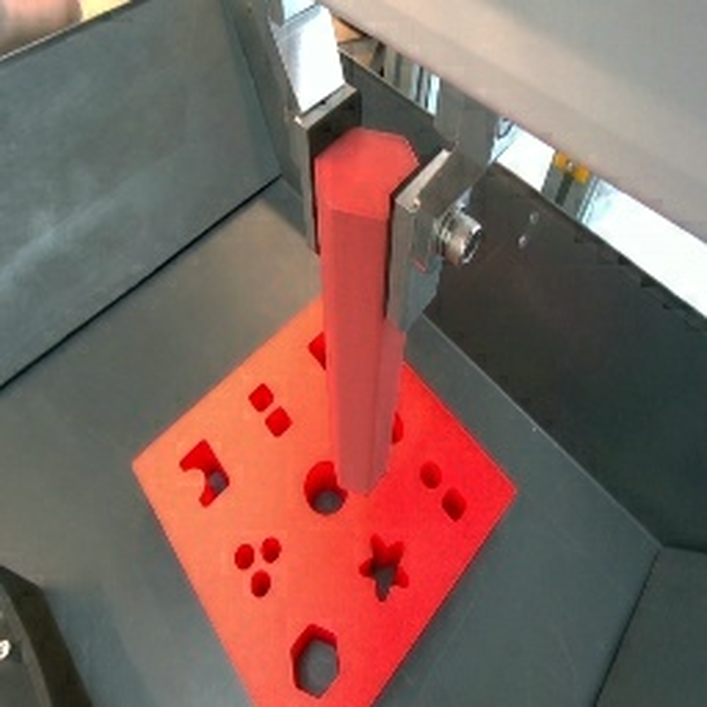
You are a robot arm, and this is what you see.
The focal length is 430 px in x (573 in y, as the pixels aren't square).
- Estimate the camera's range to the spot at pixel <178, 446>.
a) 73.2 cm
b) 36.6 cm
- b)
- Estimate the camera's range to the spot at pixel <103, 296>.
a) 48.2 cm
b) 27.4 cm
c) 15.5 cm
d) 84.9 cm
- a)
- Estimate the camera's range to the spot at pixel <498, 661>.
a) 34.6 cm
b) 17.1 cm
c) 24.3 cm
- a)
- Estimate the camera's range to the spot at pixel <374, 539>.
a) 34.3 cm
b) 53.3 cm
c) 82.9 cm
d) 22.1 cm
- a)
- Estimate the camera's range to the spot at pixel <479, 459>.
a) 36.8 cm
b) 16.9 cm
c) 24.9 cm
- a)
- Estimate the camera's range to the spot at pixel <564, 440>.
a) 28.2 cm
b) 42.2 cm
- b)
